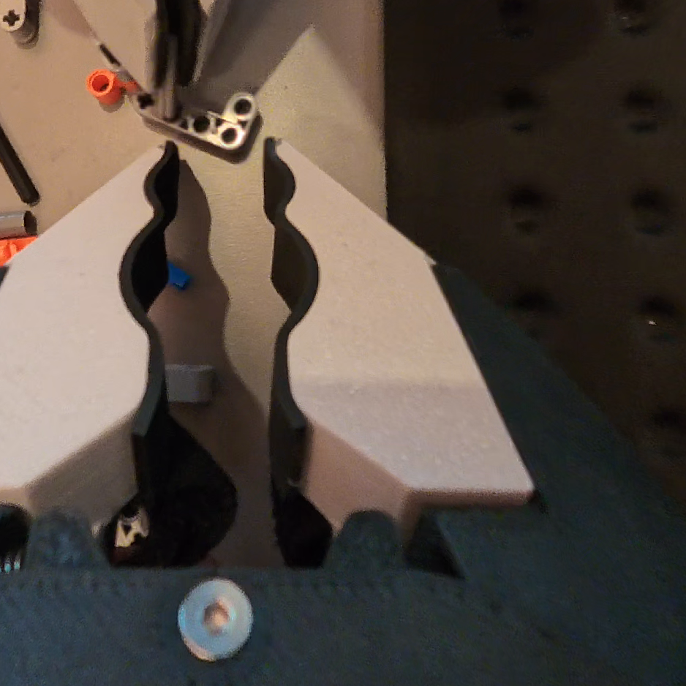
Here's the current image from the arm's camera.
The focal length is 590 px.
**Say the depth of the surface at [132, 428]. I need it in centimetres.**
7.0 centimetres

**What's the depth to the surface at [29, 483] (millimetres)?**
62 millimetres

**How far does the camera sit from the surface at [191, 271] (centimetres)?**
14.8 centimetres

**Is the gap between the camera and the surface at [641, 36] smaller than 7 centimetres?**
No

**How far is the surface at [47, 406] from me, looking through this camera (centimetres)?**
6.9 centimetres

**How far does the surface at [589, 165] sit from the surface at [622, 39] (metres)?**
0.029 metres

